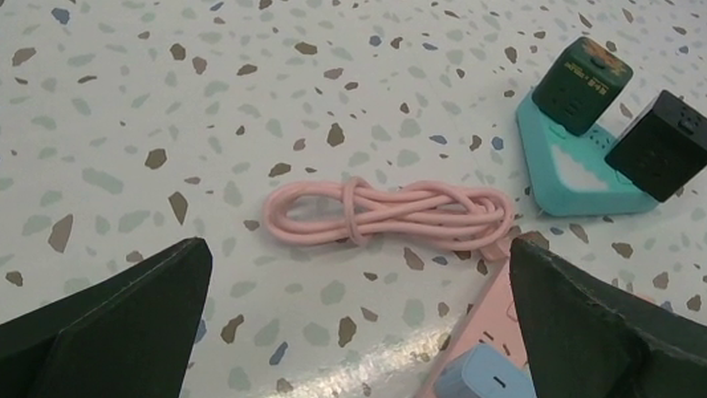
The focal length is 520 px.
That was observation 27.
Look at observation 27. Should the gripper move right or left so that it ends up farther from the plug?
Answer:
left
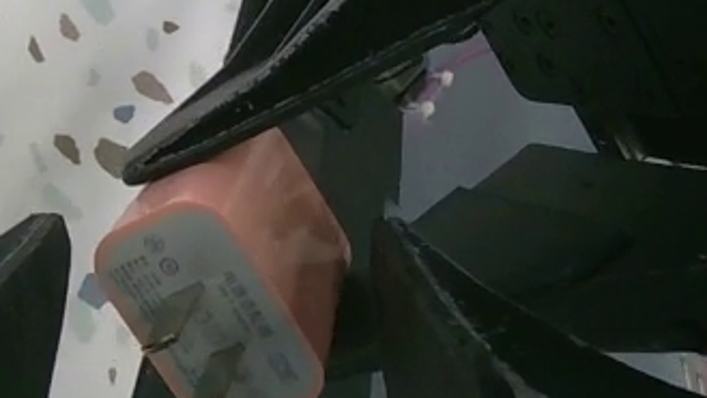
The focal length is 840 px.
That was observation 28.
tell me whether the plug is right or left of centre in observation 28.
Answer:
left
